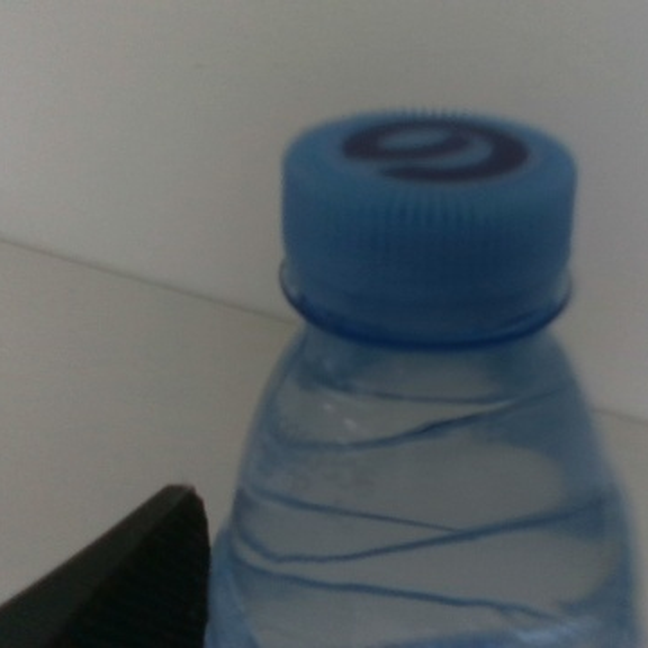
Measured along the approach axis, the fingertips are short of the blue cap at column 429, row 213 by 22 centimetres.
